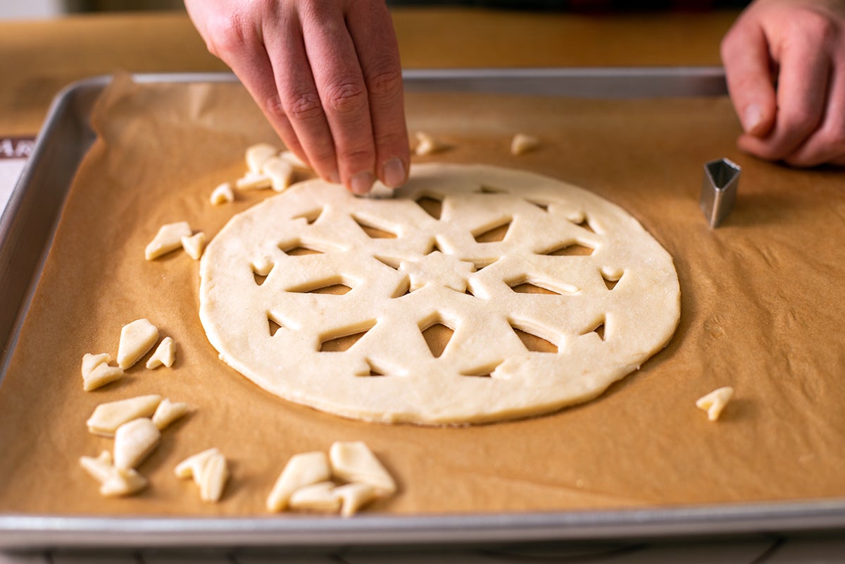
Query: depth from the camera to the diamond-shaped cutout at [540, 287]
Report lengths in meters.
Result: Approximately 0.61 m.
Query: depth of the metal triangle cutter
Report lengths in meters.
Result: Approximately 0.63 m.
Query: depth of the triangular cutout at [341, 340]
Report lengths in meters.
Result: Approximately 0.58 m.
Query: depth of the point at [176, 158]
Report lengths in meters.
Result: Approximately 0.71 m.
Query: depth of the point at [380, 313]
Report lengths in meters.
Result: Approximately 0.58 m.
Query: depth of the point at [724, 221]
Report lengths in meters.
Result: Approximately 0.65 m.
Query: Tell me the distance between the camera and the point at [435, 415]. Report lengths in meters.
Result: Approximately 0.53 m.
